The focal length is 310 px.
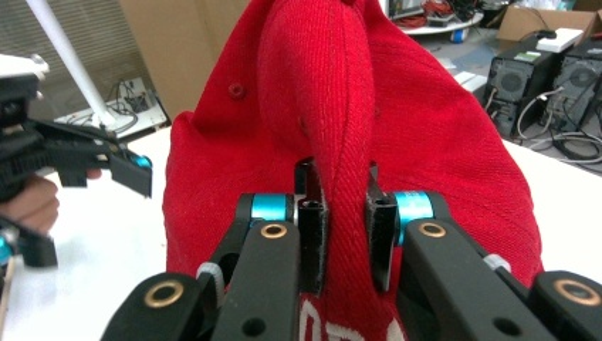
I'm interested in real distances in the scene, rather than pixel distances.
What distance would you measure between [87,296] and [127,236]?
7.0cm

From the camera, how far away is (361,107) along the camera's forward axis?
0.093 m

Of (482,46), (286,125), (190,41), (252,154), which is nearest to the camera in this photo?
(286,125)

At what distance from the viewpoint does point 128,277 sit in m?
0.298

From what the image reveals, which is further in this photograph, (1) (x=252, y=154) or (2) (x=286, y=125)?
(1) (x=252, y=154)

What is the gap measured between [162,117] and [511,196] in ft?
7.120

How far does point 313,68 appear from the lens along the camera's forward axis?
0.314 ft

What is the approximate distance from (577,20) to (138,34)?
2.493m

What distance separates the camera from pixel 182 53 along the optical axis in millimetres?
1761

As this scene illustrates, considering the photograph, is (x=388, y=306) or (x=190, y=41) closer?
(x=388, y=306)

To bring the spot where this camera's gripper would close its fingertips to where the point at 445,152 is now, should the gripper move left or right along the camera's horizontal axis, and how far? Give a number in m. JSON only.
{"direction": "right", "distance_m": 0.061}

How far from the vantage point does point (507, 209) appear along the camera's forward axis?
121 millimetres

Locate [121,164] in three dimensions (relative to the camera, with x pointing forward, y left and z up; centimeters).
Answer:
(24.1, 14.0, 0.5)

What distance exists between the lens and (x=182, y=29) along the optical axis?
1.699 meters

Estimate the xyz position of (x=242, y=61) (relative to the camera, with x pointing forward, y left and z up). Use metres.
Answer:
(0.165, 0.031, 0.058)

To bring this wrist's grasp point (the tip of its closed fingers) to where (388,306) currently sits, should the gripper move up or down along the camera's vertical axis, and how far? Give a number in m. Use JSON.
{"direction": "down", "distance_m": 0.029}

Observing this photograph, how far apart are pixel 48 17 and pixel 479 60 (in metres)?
2.576

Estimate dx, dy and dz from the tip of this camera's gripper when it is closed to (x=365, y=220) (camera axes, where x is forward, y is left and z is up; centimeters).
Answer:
(-3.0, -0.9, -0.7)

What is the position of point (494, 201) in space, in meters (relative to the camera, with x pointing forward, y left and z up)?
(0.124, -0.078, -0.013)

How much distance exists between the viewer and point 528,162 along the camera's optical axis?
1.177 feet

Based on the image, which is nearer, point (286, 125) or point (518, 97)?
point (286, 125)

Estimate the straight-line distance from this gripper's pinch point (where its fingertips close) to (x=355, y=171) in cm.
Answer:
2.8

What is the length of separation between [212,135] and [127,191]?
0.987 feet

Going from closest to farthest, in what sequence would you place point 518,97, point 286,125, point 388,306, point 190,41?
point 388,306
point 286,125
point 518,97
point 190,41

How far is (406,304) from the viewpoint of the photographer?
0.073m

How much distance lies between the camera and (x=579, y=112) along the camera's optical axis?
131.9 cm

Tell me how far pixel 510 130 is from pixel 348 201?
165.7 centimetres
